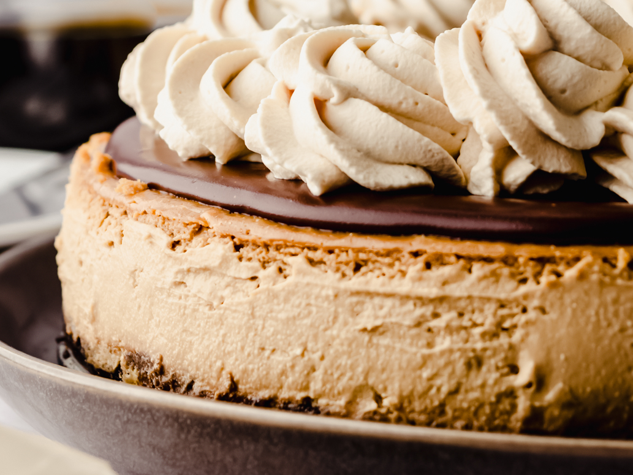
Determine whether the textured cream swirl edge @ (356, 112) is wider than 30mm. Reply YES or NO.
=> YES.
